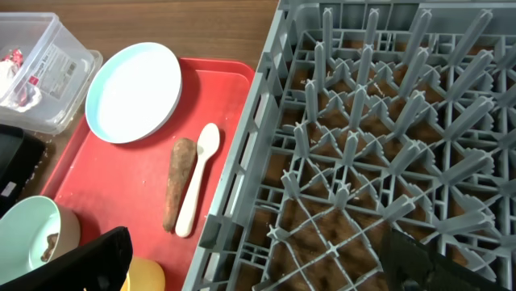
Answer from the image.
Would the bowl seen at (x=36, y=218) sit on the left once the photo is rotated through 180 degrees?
no

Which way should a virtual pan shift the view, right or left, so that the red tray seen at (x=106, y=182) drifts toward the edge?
right

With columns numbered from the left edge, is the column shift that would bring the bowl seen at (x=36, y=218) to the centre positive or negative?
positive

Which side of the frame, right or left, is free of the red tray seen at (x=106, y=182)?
right

